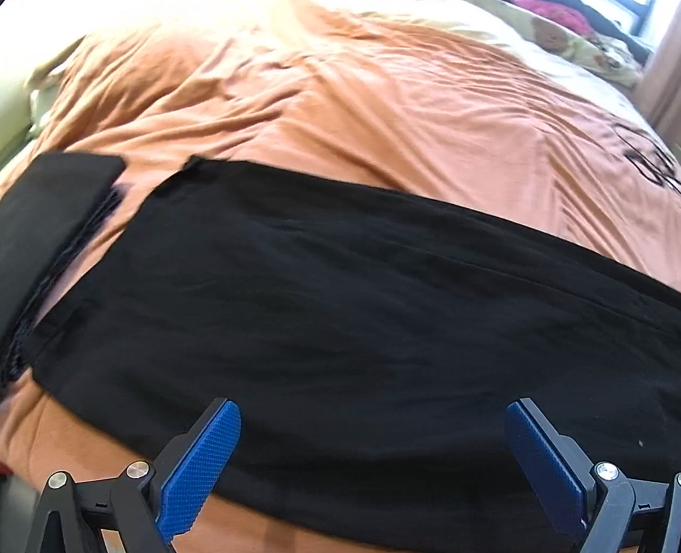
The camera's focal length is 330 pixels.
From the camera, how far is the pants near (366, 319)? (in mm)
Approx. 202 millimeters.
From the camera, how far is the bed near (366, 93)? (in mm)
Approx. 398 millimeters.
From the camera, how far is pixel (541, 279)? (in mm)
Approx. 234 millimeters.
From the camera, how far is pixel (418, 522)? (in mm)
Approx. 130 millimeters.
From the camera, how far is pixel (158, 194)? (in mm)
Approx. 264 millimeters.
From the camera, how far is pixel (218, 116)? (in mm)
Approx. 381 millimeters.
